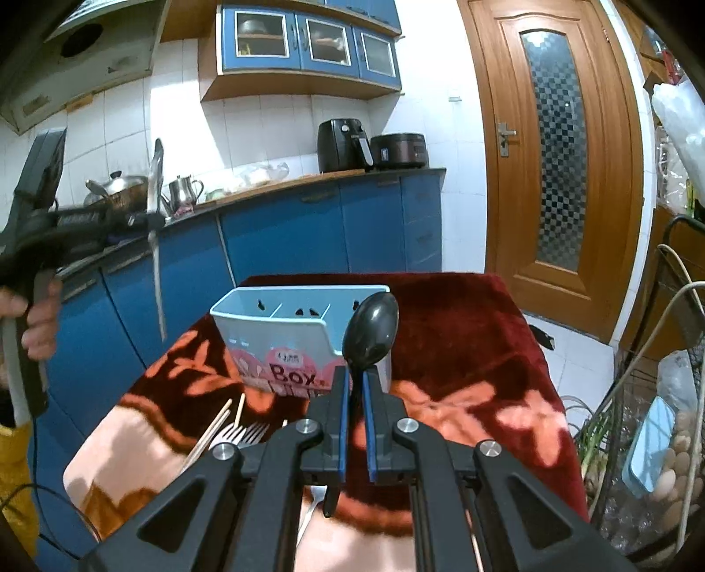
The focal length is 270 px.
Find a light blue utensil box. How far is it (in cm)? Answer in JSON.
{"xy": [282, 330], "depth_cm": 24.6}
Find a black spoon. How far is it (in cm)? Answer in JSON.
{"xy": [371, 335], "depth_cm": 12.0}
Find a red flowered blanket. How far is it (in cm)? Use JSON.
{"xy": [463, 335], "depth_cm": 34.3}
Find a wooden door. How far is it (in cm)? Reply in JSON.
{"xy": [555, 167], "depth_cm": 90.2}
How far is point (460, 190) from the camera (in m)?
1.354
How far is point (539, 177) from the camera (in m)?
0.990
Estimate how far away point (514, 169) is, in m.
1.067
